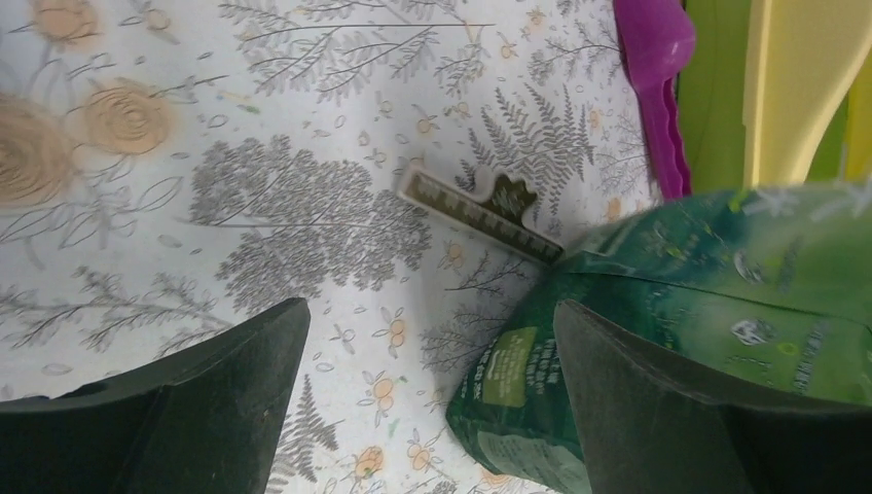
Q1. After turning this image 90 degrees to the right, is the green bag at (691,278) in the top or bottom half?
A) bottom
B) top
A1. A)

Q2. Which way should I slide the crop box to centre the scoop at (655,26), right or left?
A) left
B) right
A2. B)

